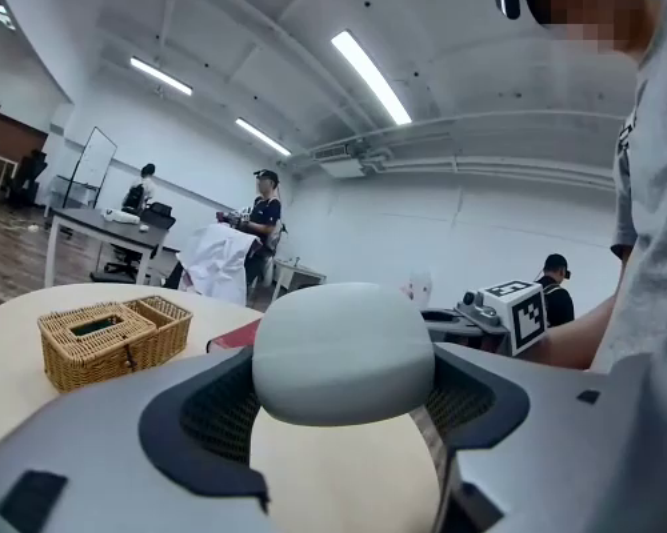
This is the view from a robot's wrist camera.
Along the viewing direction, how far away is the surface at (208, 211)? Give it in cm.
Answer: 418cm.
Determine whether the surface at (250, 159) or the surface at (178, 327) is closer to the camera.
Answer: The surface at (178, 327).
Which one is more distant from the lens: the surface at (470, 105) or the surface at (294, 143)?
Answer: The surface at (294, 143).
How far away does the surface at (451, 77) sit from the point where this was shot? Give it in cm.
Answer: 170cm.
How far away from the viewer does the surface at (198, 157) sit? Give it in cm.
Answer: 365cm.
What's the length of the vector from the surface at (198, 157) to the surface at (208, 211)? Give it in cm.
Answer: 125cm.
